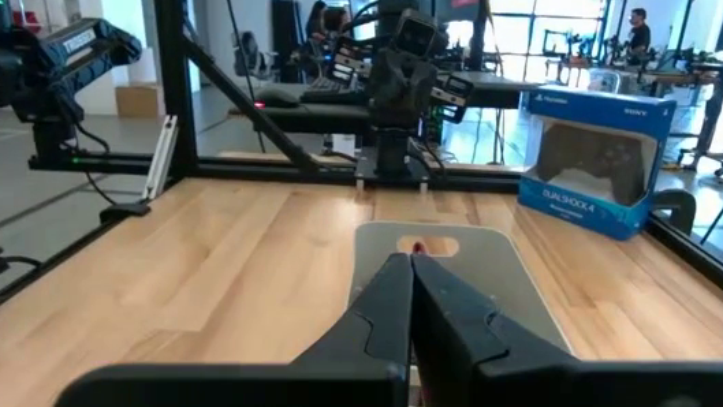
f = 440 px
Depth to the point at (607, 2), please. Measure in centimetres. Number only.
421.6
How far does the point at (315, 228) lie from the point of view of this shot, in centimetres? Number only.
60.1
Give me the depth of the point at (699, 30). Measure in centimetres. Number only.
394.9
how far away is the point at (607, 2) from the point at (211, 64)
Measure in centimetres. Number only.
473.3
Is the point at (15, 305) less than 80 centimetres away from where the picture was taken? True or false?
True.
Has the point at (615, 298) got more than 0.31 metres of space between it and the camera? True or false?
True.
